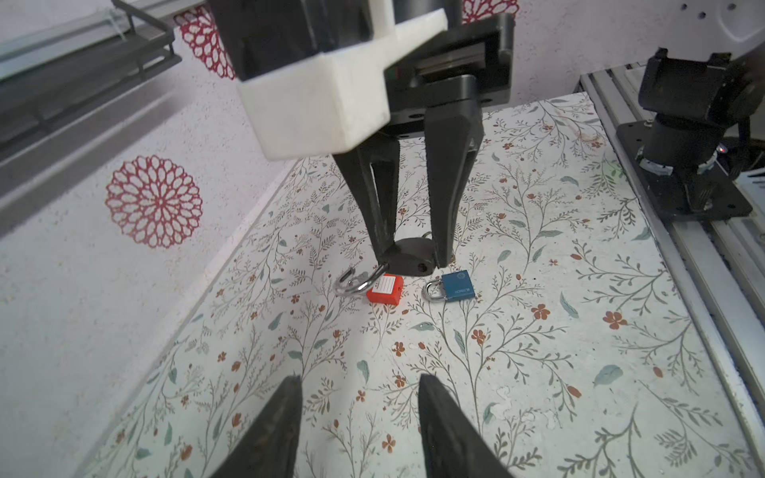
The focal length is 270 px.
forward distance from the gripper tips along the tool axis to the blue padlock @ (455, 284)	0.224 meters
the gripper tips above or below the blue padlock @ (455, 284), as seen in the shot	Below
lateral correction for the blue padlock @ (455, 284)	Right
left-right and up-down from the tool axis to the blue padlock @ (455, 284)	Right by 0.129 meters, down by 0.122 meters
